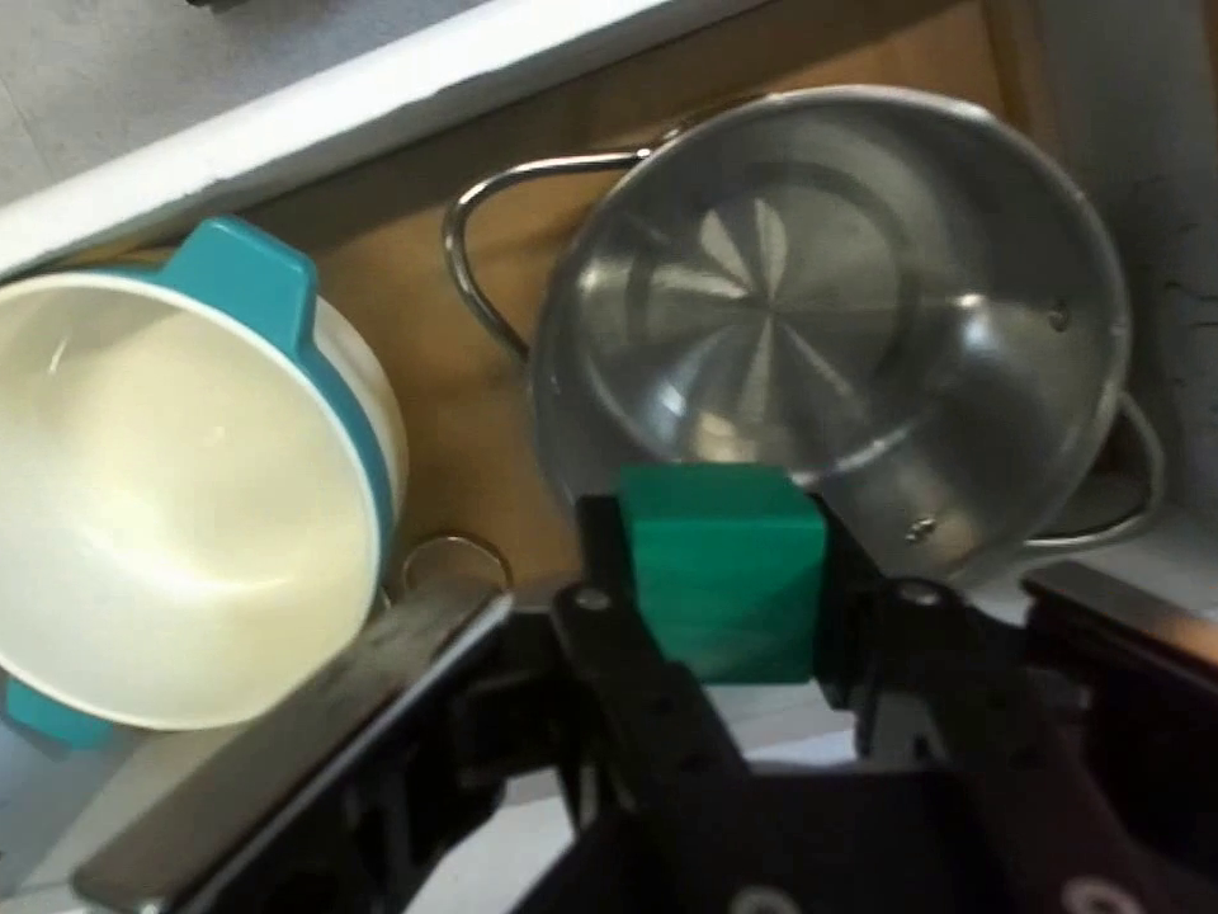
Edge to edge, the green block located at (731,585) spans 29 mm.
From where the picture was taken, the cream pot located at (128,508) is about 297 mm away.
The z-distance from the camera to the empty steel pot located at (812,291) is 233 mm.
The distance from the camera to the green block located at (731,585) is 143 mm.
